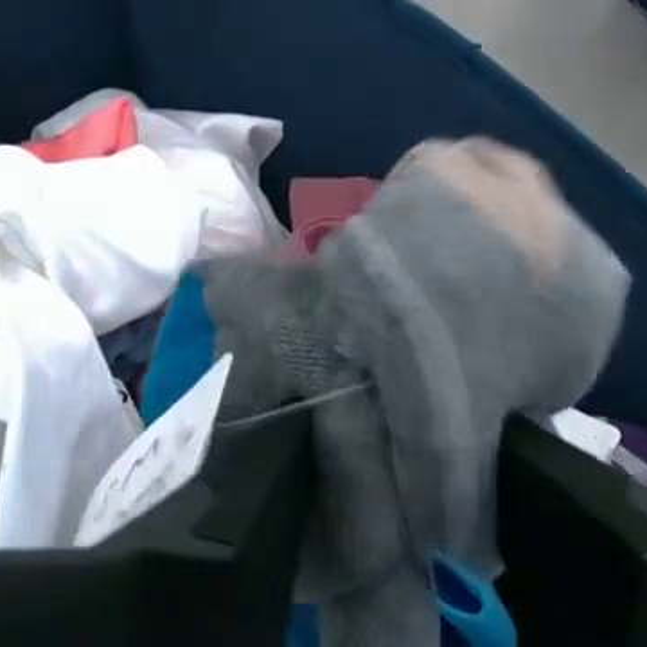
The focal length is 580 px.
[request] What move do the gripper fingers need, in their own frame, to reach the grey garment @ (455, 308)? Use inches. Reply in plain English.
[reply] Estimate: 0 inches right, 1 inch up and 1 inch back.
